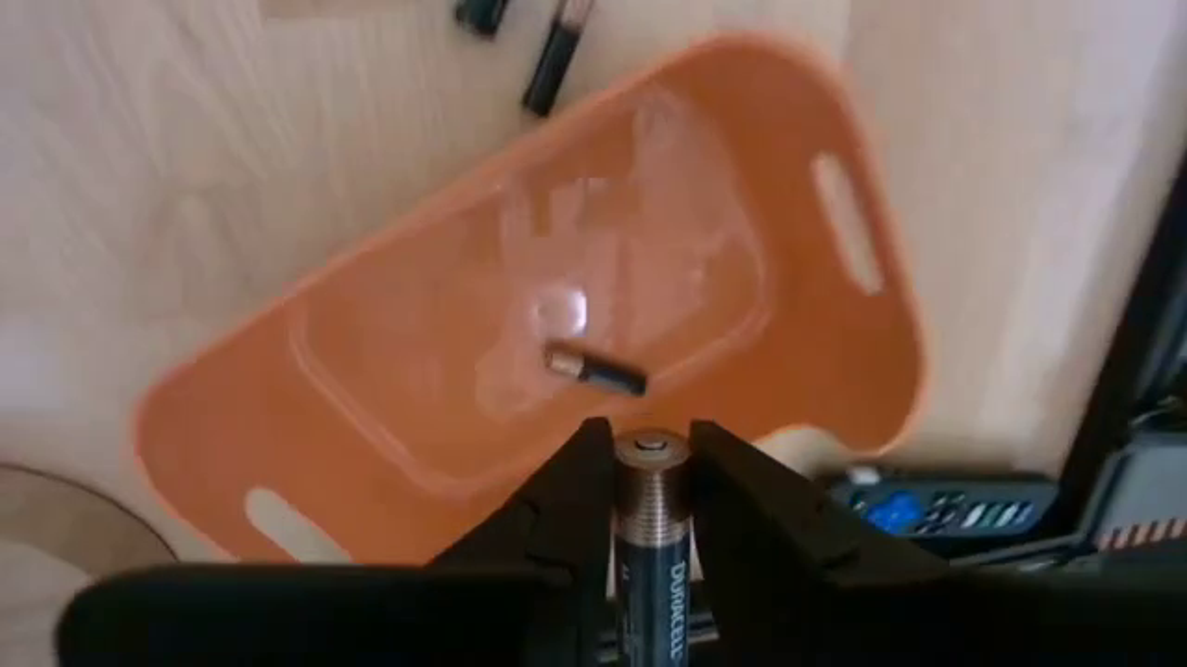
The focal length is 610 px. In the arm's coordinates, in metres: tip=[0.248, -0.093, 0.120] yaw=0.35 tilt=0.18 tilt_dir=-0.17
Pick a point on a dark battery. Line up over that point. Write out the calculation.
Dark battery: pixel (653, 517)
Where the gripper would land: (653, 439)
Offset right in the image ≈ -0.005 m
Offset up in the image ≈ -0.001 m
Image right, in the arm's axes = (cos(yaw), sin(yaw)) = (cos(0.35), sin(0.35)) = (0.939, 0.343)
Image up, in the arm's axes = (-sin(yaw), cos(yaw)) = (-0.343, 0.939)
Move = offset right · image right + offset up · image up = -0.005 · (0.939, 0.343) + (-0.001) · (-0.343, 0.939) = (-0.004, -0.003) m
Target = tip + move = (0.248, -0.093) + (-0.004, -0.003) = (0.244, -0.096) m
Distance to move = √((-0.004)² + (-0.003)²) = 0.005 m
Lined up before the move (within 0.02 m)? 0.005 < 0.02, so yes
